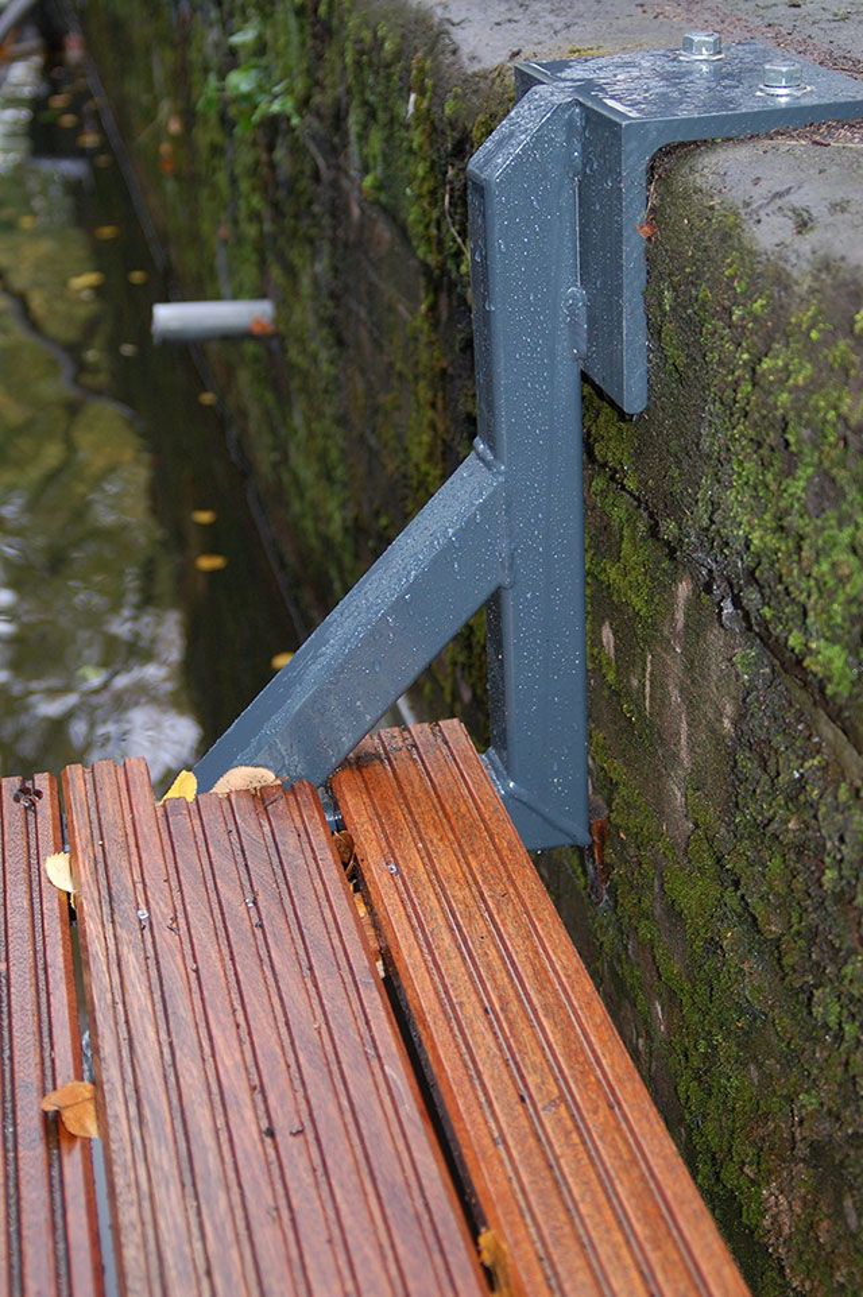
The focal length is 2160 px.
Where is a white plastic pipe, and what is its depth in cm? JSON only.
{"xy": [209, 320], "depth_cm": 326.6}
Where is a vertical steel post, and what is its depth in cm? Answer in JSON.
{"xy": [533, 459], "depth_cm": 172.2}
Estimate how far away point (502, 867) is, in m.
1.651
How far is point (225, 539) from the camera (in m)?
3.759
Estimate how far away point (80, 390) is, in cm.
427.5
